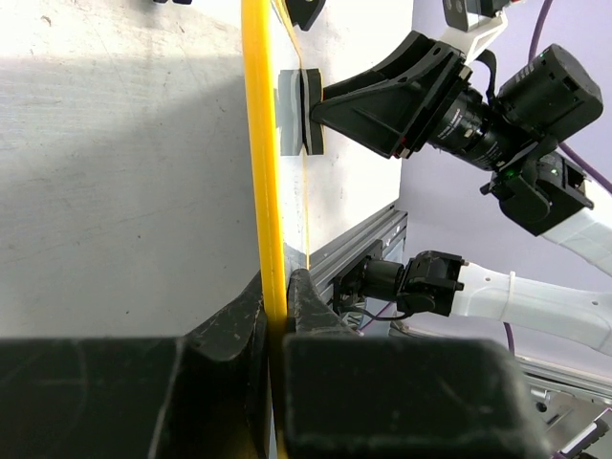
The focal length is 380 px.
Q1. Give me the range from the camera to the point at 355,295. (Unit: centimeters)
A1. 56.3 cm.

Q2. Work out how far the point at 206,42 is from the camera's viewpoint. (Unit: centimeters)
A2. 24.5 cm.

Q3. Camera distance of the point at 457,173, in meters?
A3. 0.762 m.

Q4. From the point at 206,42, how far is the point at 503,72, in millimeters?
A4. 635 mm.

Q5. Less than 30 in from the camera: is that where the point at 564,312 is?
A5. Yes.

